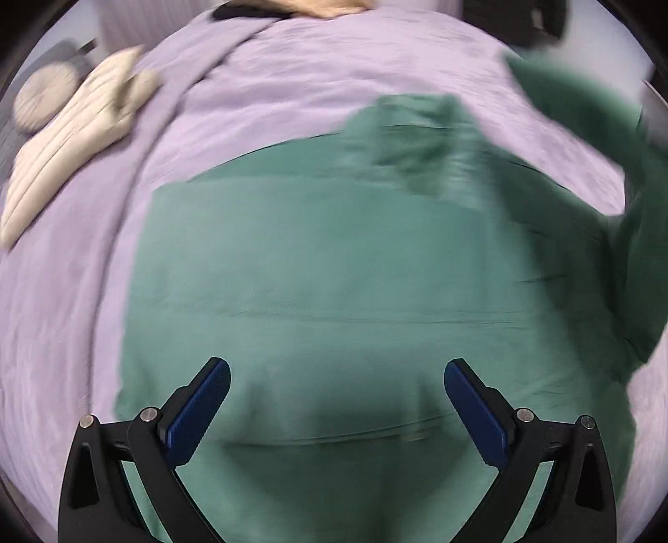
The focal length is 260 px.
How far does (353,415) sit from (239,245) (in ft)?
0.465

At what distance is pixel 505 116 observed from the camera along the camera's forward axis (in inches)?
9.86

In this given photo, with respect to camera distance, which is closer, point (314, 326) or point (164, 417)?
point (164, 417)

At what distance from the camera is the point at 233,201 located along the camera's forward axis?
190 millimetres

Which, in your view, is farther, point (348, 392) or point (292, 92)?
point (292, 92)

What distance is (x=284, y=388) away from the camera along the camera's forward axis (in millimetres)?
148

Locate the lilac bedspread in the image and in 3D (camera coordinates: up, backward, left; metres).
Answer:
(292,75), at (0.305, -0.284, 0.064)

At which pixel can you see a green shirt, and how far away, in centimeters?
(334,272), 17.5 centimeters

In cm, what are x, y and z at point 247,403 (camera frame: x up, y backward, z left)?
(-7.7, -14.2, 5.6)

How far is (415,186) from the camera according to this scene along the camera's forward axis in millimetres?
201

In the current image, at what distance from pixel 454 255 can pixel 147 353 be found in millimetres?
244

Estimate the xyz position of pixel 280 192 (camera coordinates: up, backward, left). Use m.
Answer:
(0.071, -0.192, 0.044)

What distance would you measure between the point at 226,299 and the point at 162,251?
0.079m

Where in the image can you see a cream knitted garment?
(71, 138)

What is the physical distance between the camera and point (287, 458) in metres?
0.131

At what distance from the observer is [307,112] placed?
226 millimetres

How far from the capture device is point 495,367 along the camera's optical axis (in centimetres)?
15.1

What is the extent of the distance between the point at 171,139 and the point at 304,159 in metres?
0.199

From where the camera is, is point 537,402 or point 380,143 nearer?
point 537,402

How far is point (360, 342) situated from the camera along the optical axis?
0.160 metres
